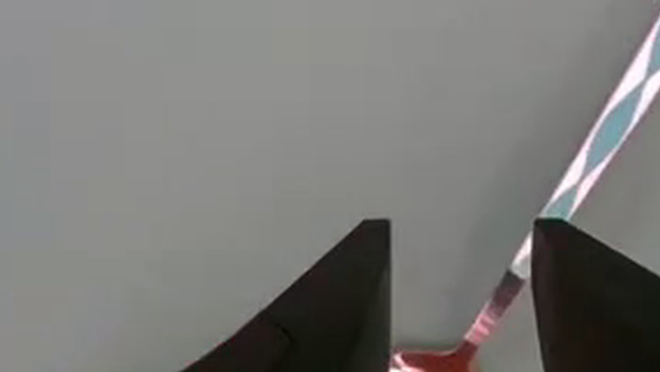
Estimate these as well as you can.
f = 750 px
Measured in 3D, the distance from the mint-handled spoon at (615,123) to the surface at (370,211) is 72 mm.
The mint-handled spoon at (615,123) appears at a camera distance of 198 mm.
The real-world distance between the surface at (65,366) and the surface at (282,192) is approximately 85 mm.
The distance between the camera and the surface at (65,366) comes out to 237 mm.
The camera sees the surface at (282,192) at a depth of 219 mm.
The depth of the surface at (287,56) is 215 mm.
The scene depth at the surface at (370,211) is 215 mm.
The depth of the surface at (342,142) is 214 mm.
